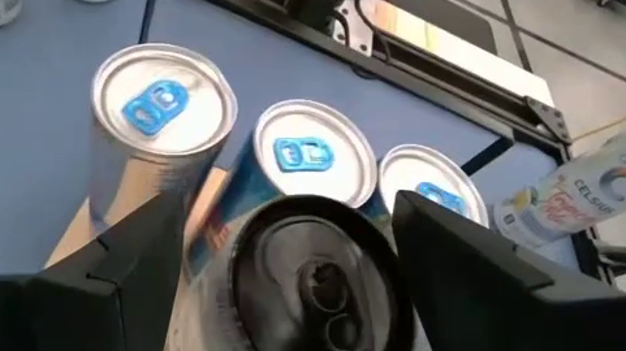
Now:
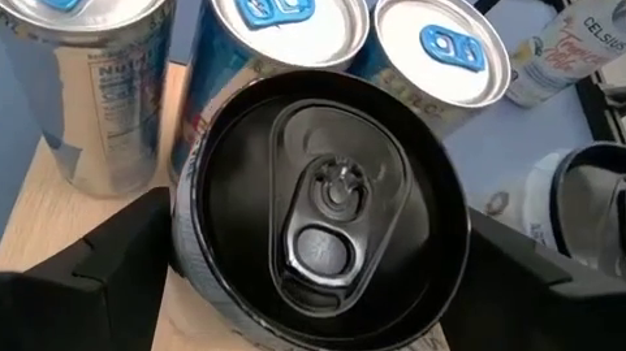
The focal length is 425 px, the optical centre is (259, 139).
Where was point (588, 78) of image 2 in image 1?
[583, 233]
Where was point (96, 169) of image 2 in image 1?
hidden
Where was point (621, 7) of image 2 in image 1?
[607, 176]
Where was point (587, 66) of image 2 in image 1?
[578, 223]
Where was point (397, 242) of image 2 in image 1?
moved
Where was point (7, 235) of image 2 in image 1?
hidden
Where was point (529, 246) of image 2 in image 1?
on the gripper
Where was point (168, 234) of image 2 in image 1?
on the gripper
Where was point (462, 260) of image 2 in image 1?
on the gripper
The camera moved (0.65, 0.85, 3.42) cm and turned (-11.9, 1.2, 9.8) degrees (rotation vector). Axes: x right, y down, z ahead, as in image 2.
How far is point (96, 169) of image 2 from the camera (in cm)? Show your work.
In image 1: hidden, so can't triangulate
Depth by eye ≈ 18.1 cm
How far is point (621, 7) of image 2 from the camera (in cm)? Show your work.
In image 1: (607, 176)
Lens distortion: small
With the camera's turn undone = (607, 176) rotated by (11.9, -1.2, -9.8) degrees = (592, 29)
Shift in x = 592 - 621 = -29 px
Pixels from centre = 592 - 259 = 333 px
Depth = (focal length · move right - pixels from centre · move ahead) / shift = (425 · 0.65 - 333 · 3.42) / (-29) = (276.25 - 1138.86) / (-29) = -862.61 / (-29) = 29.7 cm
